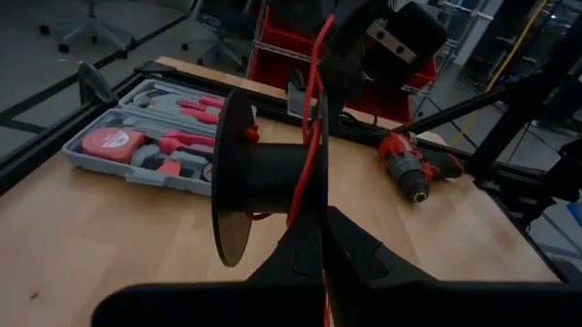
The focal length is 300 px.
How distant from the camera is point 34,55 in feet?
7.088

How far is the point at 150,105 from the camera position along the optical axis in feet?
1.587

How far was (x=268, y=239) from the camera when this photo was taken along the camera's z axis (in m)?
0.349

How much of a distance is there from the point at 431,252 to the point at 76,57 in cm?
281.1

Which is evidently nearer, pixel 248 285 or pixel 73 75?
pixel 248 285

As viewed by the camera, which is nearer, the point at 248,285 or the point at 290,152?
the point at 248,285

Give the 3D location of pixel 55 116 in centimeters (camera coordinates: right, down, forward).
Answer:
(-132.3, -26.5, 168.5)

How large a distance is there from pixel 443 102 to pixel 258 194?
442.8cm

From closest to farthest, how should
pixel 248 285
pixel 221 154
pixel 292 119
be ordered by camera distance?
pixel 248 285 → pixel 221 154 → pixel 292 119

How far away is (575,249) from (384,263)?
2.910 m

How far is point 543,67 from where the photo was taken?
534 mm

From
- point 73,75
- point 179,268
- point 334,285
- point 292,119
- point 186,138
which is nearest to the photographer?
point 334,285

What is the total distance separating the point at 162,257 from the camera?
0.963 ft

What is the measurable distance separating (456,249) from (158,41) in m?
3.429

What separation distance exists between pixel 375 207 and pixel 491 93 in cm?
34.5

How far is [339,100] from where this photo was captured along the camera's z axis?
1.908ft

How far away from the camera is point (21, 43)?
2.247m

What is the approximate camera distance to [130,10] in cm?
367.0

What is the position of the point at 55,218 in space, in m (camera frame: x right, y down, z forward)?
(-0.233, 0.054, 0.295)

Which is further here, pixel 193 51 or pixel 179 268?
pixel 193 51

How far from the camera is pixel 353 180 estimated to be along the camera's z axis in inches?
19.98

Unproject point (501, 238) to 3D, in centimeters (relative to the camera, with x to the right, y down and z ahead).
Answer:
(35.2, 12.5, 48.9)

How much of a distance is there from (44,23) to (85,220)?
331.2 cm
